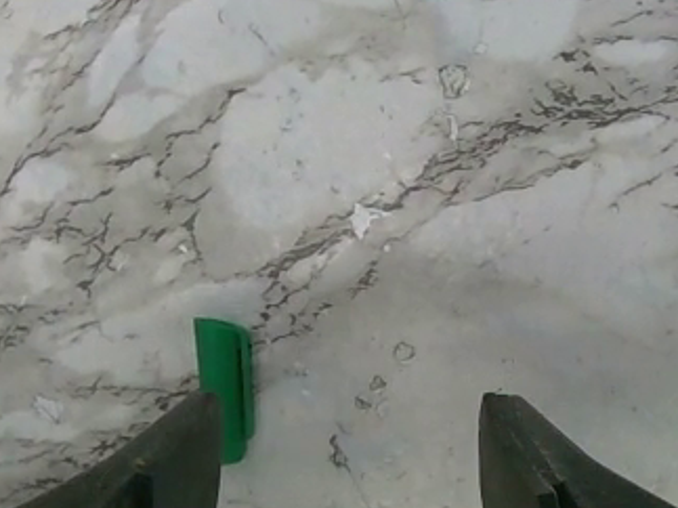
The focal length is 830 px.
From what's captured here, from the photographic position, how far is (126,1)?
246mm

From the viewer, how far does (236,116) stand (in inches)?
9.28

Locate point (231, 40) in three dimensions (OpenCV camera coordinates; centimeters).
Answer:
(-2.9, -5.9, 23.5)

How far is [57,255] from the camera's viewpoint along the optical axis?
0.260 metres

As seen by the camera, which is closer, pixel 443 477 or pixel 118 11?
pixel 443 477

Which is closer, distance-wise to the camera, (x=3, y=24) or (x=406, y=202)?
(x=406, y=202)

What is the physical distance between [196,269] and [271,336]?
0.099 feet

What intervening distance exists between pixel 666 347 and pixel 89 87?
179 millimetres

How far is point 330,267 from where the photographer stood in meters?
0.228

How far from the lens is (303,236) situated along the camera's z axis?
0.756 ft

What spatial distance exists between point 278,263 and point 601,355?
91 mm

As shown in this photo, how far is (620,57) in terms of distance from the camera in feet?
0.649

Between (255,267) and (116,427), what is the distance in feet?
0.230

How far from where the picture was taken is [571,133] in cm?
20.3

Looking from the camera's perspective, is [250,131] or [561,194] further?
[250,131]

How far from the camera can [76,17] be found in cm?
25.3

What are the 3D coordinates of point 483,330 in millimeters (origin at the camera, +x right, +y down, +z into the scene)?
(38, 20, 213)

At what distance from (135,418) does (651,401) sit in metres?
0.151

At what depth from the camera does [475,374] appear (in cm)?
21.5

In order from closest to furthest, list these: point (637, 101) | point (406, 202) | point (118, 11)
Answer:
point (637, 101)
point (406, 202)
point (118, 11)

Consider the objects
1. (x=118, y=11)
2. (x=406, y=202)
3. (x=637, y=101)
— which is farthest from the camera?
(x=118, y=11)

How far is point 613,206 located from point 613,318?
0.090ft

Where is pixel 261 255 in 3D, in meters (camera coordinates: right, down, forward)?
(-0.022, 0.001, 0.235)
